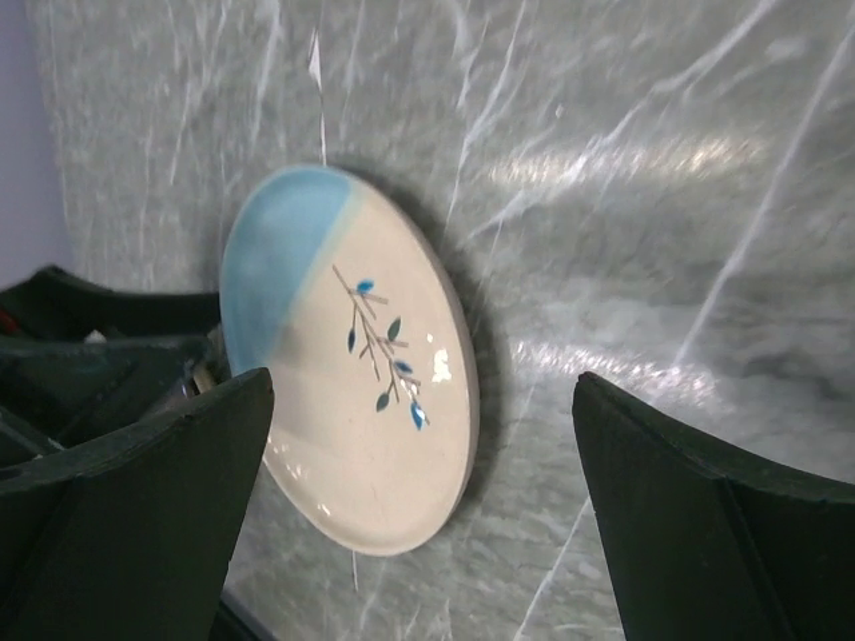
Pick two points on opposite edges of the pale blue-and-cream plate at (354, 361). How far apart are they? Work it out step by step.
True span ≈ 19.8 cm
Opposite edges: (285, 170), (420, 544)
Span in the image = √((420 − 285)² + (544 − 170)²) = 398 px
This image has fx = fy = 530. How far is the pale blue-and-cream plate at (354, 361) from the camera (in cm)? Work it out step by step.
Depth = focal length × true span / span in the image = 530 × 19.8 / 398 = 26.4 cm
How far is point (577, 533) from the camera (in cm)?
20.7
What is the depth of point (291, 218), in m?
0.28
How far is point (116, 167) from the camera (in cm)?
46.4
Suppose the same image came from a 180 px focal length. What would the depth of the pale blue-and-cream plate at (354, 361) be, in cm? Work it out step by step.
Depth = focal length × true span / span in the image = 180 × 19.8 / 398 = 9.0 cm
